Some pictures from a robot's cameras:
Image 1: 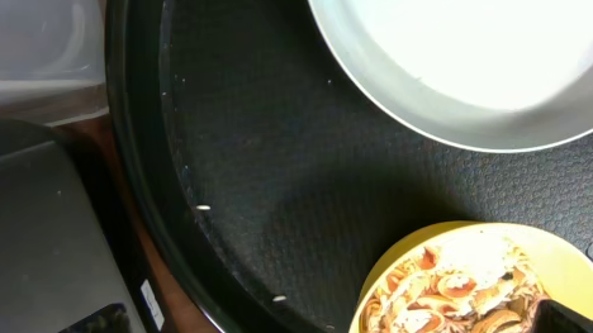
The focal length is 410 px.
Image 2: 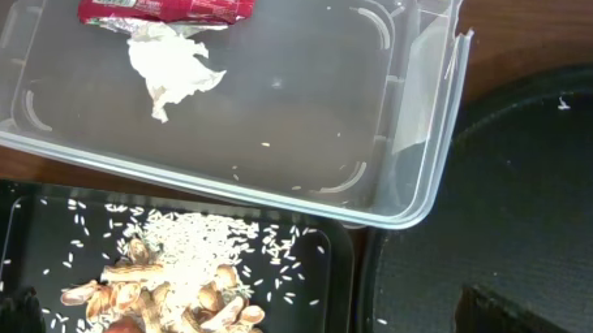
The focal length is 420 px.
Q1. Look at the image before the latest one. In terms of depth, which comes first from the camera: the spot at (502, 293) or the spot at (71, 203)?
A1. the spot at (71, 203)

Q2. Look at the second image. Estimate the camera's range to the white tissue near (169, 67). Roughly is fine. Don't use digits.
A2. two hundred eighty-nine millimetres

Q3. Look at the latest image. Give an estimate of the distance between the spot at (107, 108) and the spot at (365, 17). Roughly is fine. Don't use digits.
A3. two hundred seventeen millimetres

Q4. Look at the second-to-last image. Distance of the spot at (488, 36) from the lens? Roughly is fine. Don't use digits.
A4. one hundred ninety-two millimetres

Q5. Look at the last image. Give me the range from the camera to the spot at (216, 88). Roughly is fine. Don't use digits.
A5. three hundred twenty-six millimetres

